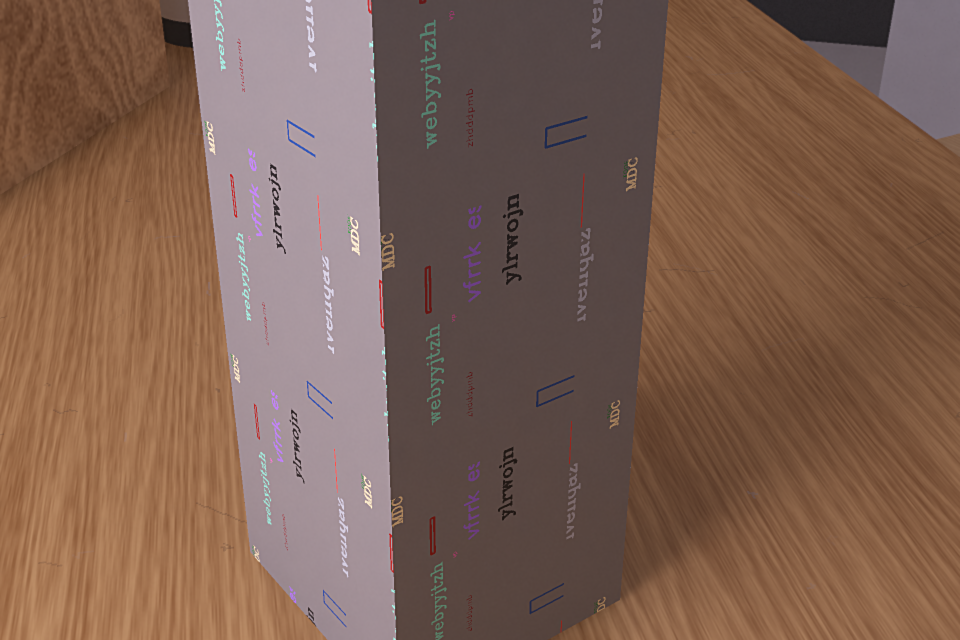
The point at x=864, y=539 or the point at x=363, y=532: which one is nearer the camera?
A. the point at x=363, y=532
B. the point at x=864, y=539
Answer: A. the point at x=363, y=532
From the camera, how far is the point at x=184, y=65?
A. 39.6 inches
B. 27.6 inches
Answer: B. 27.6 inches
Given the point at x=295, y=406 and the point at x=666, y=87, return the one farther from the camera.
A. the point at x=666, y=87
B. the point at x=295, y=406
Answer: A. the point at x=666, y=87
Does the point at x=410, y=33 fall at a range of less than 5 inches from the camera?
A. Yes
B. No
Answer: B. No
